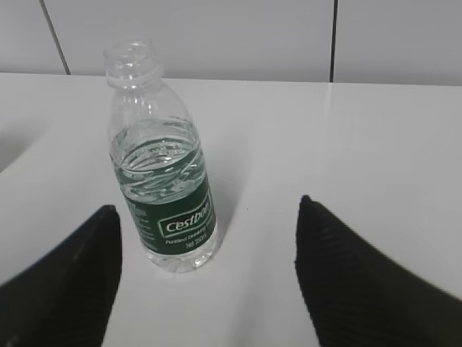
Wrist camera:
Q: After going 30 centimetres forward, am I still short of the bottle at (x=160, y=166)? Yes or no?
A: no
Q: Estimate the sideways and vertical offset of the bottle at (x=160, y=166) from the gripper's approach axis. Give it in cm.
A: left by 2.7 centimetres; down by 3.9 centimetres
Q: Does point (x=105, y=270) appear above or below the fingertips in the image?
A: below
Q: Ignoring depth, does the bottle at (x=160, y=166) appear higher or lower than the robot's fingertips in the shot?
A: higher
